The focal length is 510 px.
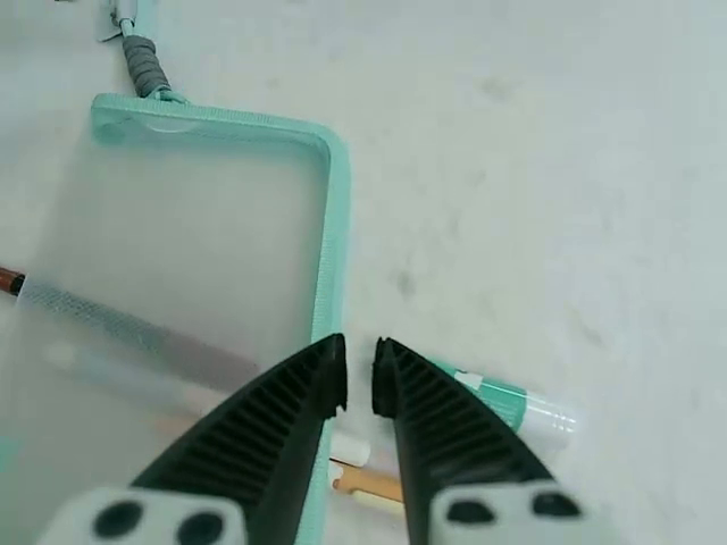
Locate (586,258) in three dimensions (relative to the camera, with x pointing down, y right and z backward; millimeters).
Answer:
(-7, 102, -246)

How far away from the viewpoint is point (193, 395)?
0.218 meters

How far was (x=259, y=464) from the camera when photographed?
89mm

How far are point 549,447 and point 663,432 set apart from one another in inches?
2.15

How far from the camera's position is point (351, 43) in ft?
0.947

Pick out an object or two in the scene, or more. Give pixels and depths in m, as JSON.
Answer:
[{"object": "mint-capped marker", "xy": [511, 402], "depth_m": 0.206}, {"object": "tan pencil", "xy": [370, 487], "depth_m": 0.203}]

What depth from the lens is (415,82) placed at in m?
0.280

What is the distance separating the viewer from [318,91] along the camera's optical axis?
0.908ft

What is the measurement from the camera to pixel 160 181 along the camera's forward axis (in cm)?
25.5

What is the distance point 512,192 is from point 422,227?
5.1 centimetres

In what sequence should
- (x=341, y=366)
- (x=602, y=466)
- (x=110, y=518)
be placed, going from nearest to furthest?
1. (x=110, y=518)
2. (x=341, y=366)
3. (x=602, y=466)

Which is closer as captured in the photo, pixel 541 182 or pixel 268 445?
pixel 268 445

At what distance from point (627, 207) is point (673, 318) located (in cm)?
5.8

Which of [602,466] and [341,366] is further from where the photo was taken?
[602,466]

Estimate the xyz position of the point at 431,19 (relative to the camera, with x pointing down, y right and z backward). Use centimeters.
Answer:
(-14.6, 3.3, -29.6)

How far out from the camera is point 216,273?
0.238 m

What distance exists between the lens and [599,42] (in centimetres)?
29.4

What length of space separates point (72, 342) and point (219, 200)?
3.58 inches
